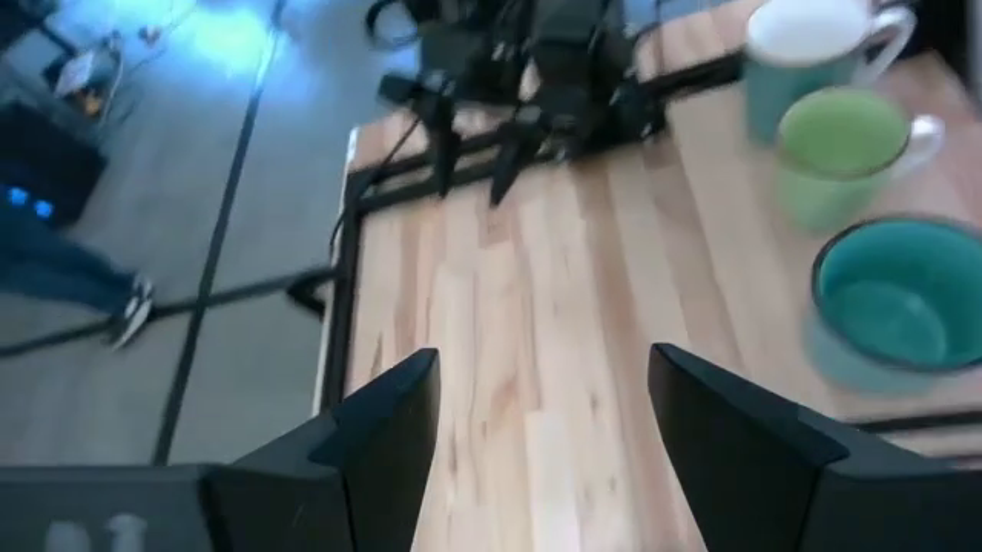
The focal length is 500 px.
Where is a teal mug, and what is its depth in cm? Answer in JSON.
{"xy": [809, 36], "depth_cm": 40.2}
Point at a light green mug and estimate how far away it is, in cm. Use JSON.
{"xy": [853, 143], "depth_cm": 37.7}
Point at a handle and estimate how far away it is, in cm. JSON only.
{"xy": [925, 143], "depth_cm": 36.9}
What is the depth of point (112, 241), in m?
2.541
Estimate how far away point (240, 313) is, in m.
1.965
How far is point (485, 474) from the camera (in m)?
0.500
